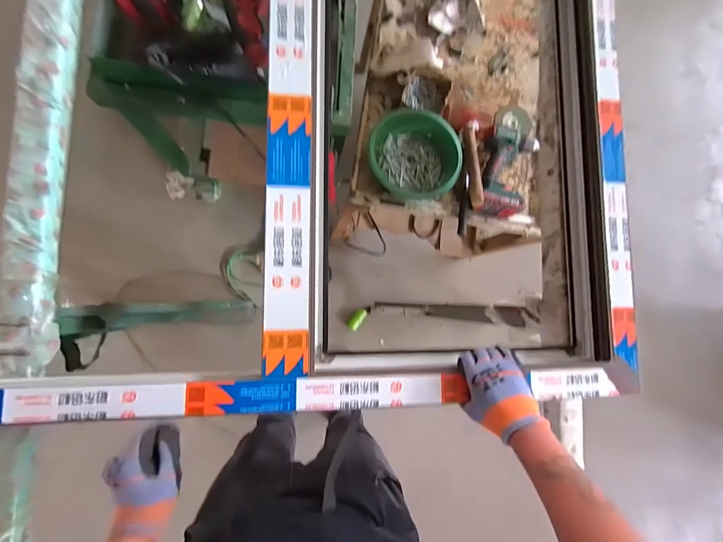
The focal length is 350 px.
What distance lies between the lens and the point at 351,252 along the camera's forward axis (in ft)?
4.564

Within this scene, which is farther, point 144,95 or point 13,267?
point 144,95

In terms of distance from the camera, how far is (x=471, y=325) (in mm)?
1347

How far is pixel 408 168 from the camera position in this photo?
2.859 feet

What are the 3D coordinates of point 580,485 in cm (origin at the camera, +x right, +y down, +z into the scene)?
(25.7, 25.1, 40.4)

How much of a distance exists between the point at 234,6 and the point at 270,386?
0.701 metres

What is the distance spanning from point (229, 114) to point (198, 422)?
103.0 centimetres

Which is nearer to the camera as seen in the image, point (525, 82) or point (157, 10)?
point (157, 10)

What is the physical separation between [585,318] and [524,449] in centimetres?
32.3

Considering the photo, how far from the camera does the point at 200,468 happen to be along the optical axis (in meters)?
1.155

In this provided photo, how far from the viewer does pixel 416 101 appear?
35.66 inches

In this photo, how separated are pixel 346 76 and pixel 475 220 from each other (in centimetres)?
45.9

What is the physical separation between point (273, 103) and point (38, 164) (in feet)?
1.255

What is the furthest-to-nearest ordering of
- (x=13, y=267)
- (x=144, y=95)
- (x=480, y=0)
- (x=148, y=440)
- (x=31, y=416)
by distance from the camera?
(x=480, y=0) > (x=144, y=95) > (x=13, y=267) > (x=31, y=416) > (x=148, y=440)

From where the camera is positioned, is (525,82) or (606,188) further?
(525,82)

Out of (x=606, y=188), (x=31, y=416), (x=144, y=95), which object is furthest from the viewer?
(x=144, y=95)

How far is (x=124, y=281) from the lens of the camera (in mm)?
1268

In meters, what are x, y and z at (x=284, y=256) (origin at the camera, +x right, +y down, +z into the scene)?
(-0.117, -0.022, 0.525)

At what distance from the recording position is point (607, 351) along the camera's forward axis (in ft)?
1.977

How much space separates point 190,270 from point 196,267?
26mm

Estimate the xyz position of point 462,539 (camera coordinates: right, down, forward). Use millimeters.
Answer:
(456, 1211, 1557)

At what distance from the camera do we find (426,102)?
0.923 metres

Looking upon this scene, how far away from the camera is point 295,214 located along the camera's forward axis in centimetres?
53.6
